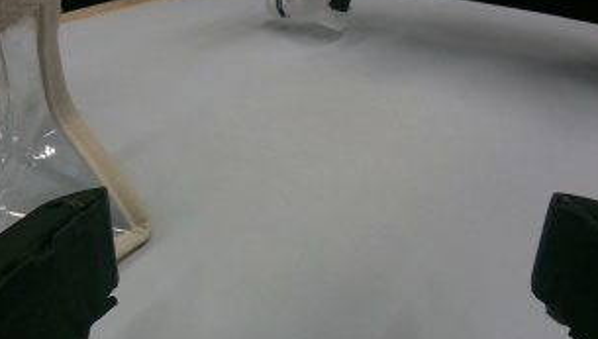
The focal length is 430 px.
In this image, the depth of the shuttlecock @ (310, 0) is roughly 0.427 m.
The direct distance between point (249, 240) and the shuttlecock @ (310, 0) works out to 0.305 m.
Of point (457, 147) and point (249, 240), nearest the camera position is point (249, 240).
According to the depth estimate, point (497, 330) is 0.167 m from the camera.
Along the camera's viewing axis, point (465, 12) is 0.529 m out.
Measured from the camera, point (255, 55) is 0.387 m away.
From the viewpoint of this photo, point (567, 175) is 0.260 m away.
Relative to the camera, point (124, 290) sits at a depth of 0.171 m.
